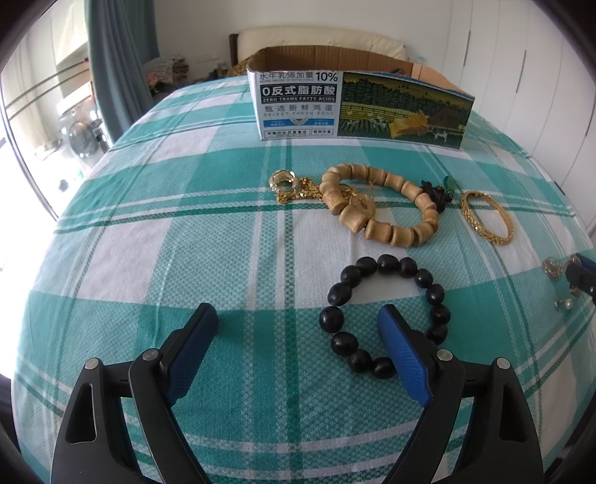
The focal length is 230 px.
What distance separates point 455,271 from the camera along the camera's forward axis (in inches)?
5.17

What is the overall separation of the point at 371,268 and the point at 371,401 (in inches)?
2.91

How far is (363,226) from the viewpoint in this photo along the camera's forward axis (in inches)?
5.56

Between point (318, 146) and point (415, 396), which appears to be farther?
point (318, 146)

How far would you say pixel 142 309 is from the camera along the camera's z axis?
0.377 ft

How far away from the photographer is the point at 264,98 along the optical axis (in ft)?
0.638

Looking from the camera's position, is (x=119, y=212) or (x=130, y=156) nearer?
(x=119, y=212)

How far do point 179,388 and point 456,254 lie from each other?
0.182 meters

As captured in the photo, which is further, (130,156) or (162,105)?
(162,105)

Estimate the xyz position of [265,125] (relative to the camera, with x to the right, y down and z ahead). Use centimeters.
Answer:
(-3.3, -12.9, 22.1)

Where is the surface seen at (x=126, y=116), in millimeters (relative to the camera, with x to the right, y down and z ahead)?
(-1147, -881, 1046)

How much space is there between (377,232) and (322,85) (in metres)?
0.159

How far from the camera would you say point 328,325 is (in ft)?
0.350

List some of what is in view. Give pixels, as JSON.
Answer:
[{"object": "black bead bracelet", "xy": [331, 319]}, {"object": "wooden bead bracelet", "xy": [379, 208]}]

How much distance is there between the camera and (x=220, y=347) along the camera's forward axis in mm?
105

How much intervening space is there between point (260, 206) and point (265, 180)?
3.3cm

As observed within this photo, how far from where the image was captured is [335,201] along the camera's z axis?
147 millimetres

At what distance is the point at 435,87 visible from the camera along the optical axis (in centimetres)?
17.4
